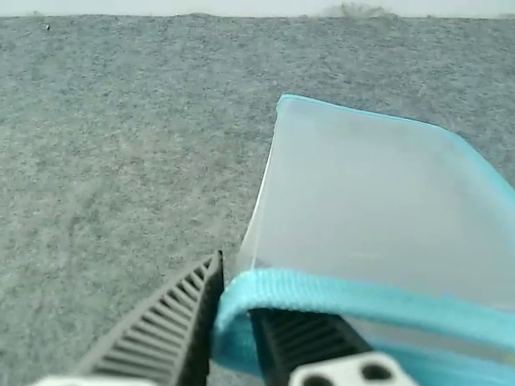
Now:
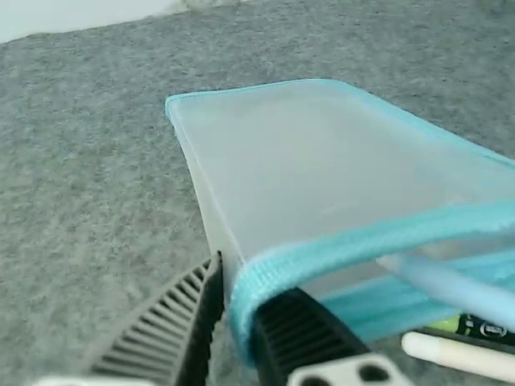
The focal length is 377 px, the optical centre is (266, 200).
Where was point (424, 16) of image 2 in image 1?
out of view
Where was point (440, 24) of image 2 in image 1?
out of view
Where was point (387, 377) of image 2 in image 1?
on the gripper
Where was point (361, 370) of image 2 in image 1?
on the gripper
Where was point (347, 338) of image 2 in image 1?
on the gripper
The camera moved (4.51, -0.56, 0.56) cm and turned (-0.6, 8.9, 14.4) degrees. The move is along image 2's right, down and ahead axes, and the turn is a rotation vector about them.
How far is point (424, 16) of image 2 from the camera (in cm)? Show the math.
In image 1: out of view, so can't triangulate
Depth by eye ≈ 34.0 cm
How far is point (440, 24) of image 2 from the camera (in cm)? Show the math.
In image 1: out of view, so can't triangulate
Depth by eye ≈ 33.1 cm
